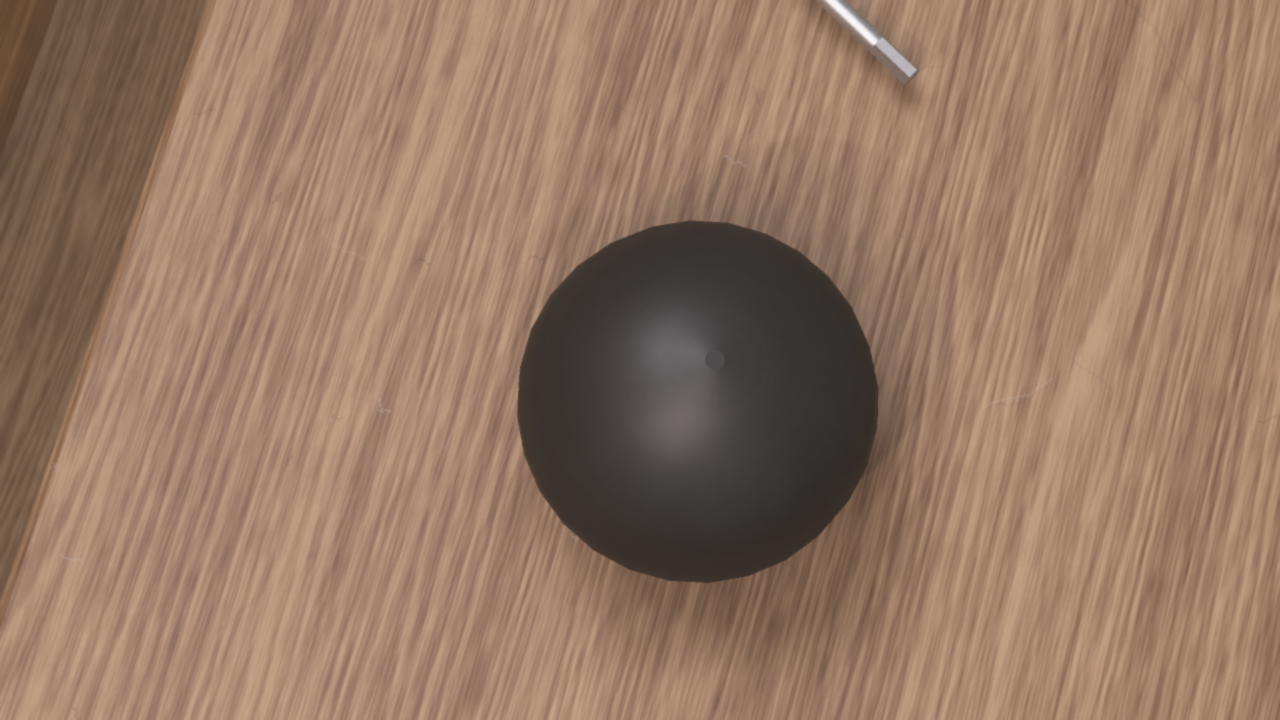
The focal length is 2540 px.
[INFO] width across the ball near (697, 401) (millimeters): 65
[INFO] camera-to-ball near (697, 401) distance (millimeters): 436
